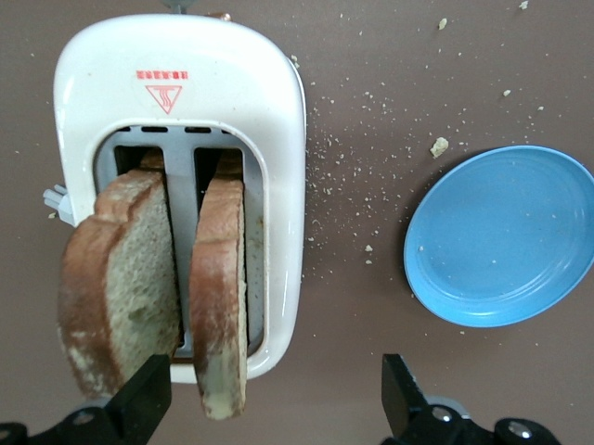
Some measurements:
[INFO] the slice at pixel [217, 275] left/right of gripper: Left
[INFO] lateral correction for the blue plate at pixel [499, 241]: Right
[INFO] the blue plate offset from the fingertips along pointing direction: 21 cm
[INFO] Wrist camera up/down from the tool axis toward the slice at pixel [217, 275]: Up
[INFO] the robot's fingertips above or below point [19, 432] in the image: Above
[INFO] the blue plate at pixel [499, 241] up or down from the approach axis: Up
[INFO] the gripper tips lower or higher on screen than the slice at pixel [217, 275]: Lower
